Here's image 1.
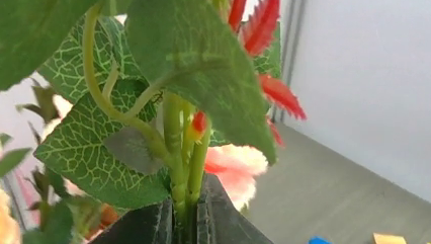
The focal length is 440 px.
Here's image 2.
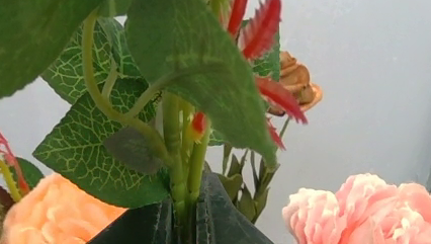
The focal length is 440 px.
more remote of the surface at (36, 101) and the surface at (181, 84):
the surface at (36, 101)
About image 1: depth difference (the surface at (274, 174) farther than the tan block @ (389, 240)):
6.7 in
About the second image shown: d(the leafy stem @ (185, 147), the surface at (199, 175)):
0.3 in
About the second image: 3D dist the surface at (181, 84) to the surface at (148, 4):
0.7 in
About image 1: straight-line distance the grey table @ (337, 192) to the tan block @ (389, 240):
6.0 in
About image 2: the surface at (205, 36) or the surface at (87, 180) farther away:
the surface at (87, 180)
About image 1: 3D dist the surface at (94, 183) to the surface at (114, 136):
0.5 in
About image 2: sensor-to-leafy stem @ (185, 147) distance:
4.1 in
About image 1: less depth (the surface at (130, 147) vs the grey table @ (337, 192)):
the surface at (130, 147)
